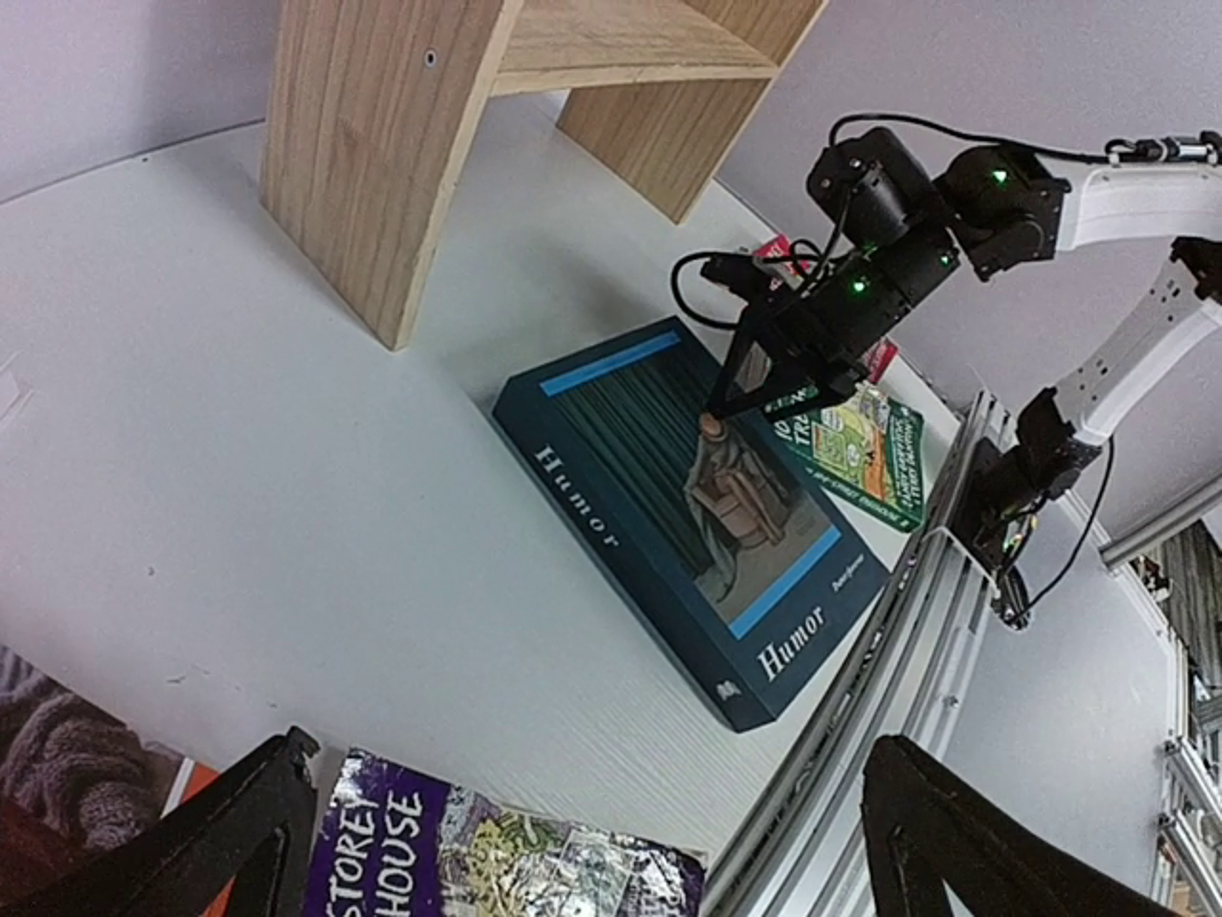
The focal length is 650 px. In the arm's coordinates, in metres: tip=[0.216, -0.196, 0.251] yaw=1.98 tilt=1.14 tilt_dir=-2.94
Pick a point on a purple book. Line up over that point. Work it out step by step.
Purple book: at (417, 845)
Spot straight below the gripper: (400, 834)
Error right in the image ≈ 0.008 m
Error up in the image ≈ -0.004 m
Image right, in the arm's axes = (cos(yaw), sin(yaw)) = (cos(1.98), sin(1.98)) = (-0.398, 0.917)
Image up, in the arm's axes = (-sin(yaw), cos(yaw)) = (-0.917, -0.398)
Move = error right × image right + error up × image up = 0.008 × (-0.398, 0.917) + (-0.004) × (-0.917, -0.398) = (0.000, 0.009) m
Goal = tip + move = (0.216, -0.196) + (0.000, 0.009) = (0.216, -0.187) m
Distance to move = √(0.000² + 0.009²) = 0.009 m
Lined up to begin with (within 0.02 m)? 0.009 < 0.02, so yes
